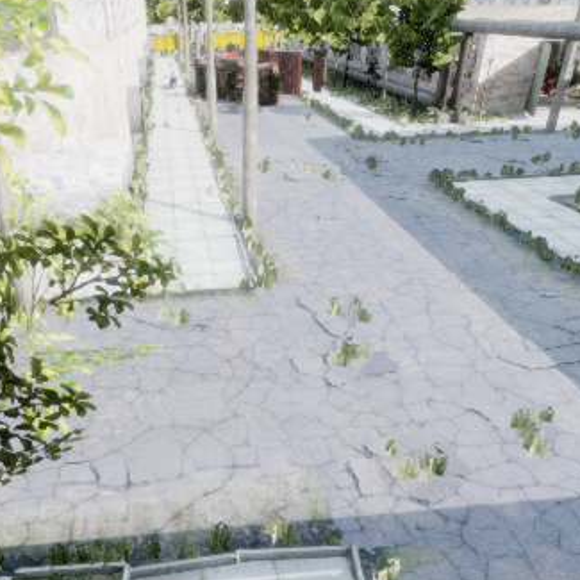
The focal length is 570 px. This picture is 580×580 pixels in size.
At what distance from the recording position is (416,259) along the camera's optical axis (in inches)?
696

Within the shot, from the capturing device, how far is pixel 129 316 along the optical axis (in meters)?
13.8

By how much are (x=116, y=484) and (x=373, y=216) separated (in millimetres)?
14999

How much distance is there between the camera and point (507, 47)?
129 ft

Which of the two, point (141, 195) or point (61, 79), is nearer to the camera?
point (61, 79)

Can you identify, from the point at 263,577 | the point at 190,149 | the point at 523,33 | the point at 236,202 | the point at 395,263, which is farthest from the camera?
the point at 190,149

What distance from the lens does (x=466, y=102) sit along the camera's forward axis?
4112 centimetres

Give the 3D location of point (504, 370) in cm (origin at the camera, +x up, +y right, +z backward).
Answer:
(-173, 430, -1222)

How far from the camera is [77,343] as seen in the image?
1257 centimetres

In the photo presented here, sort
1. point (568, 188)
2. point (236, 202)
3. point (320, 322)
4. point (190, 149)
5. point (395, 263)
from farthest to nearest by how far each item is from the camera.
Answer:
point (190, 149) > point (568, 188) > point (236, 202) > point (395, 263) > point (320, 322)

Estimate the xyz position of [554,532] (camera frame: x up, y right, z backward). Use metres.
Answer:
(-3.50, 3.72, -8.26)

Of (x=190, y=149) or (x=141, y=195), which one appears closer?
(x=141, y=195)

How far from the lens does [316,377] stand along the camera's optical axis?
11686 millimetres

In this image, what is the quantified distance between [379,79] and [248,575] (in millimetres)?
45391

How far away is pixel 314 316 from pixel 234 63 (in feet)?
119

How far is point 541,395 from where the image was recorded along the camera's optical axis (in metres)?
11.4

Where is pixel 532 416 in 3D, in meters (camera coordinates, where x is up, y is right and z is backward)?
(-2.28, 4.17, -10.37)

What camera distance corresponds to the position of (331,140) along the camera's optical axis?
33.5m

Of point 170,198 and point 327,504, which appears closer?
point 327,504

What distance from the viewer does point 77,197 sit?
63.4ft

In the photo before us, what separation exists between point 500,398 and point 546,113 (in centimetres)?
3445

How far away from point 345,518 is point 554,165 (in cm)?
2430

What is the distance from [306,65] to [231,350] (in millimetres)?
64320
